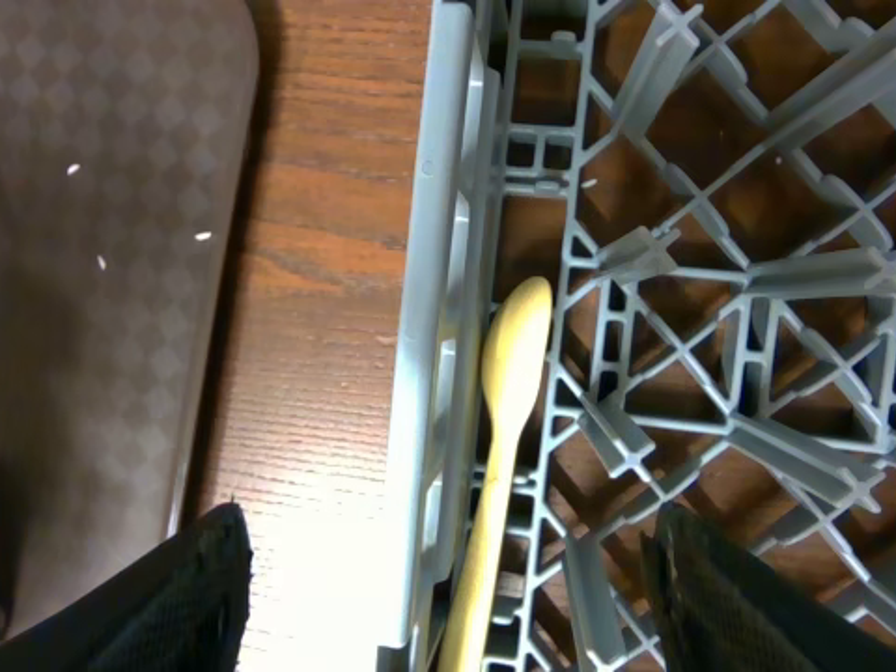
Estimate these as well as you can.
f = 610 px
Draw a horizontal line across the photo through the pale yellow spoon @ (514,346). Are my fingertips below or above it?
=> Below.
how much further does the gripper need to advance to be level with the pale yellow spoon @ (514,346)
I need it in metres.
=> Approximately 0.116m.
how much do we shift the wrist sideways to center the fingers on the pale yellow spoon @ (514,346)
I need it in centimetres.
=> Right by 2.5cm.
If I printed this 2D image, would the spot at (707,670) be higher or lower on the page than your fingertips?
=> Lower.
